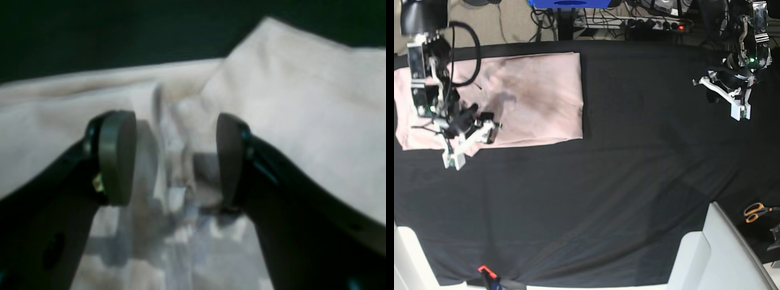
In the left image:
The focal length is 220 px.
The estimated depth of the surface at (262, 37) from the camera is 0.141 metres.
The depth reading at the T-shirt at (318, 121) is 0.137 metres.
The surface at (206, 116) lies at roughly 0.141 metres from the camera.
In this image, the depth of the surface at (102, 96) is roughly 0.147 metres.
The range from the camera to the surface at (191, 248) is 0.143 metres.
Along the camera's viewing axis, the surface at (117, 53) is 0.157 metres out.
